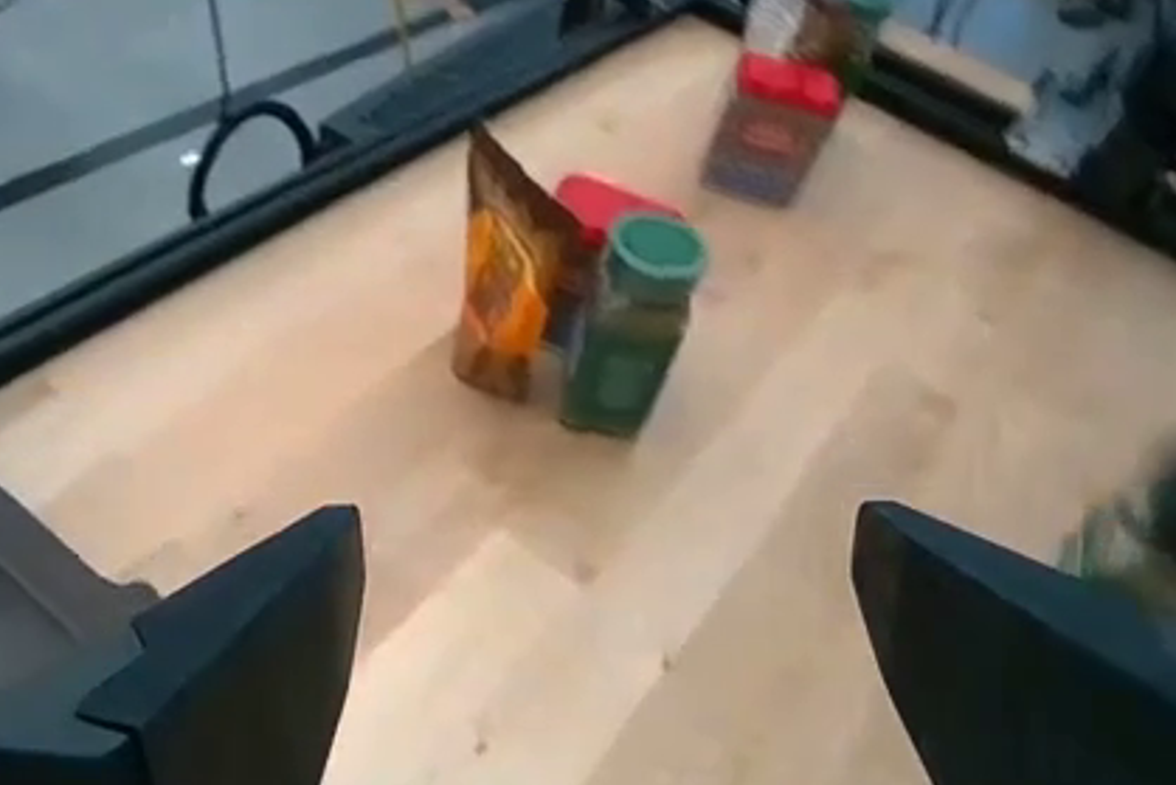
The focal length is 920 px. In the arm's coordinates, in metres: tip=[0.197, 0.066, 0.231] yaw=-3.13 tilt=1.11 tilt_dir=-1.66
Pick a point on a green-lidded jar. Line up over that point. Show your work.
Green-lidded jar: at (654, 263)
Spot straight below the gripper: below the picture
Offset right in the picture ≈ 0.075 m
Offset up in the picture ≈ 0.235 m
Picture right, in the arm's axes = (cos(yaw), sin(yaw)) = (cos(-3.13), sin(-3.13)) = (-1.000, -0.012)
Picture up, in the arm's axes = (-sin(yaw), cos(yaw)) = (0.012, -1.000)
Move = offset right * picture right + offset up * picture up = 0.075 * (-1.000, -0.012) + 0.235 * (0.012, -1.000) = (-0.072, -0.236) m
New position = tip + move = (0.197, 0.066) + (-0.072, -0.236) = (0.125, -0.170) m
Distance to move = sqrt((-0.072)^2 + (-0.236)^2) = 0.247 m
Lined up before moving (within 0.02 m)? 0.247 >= 0.02, so no
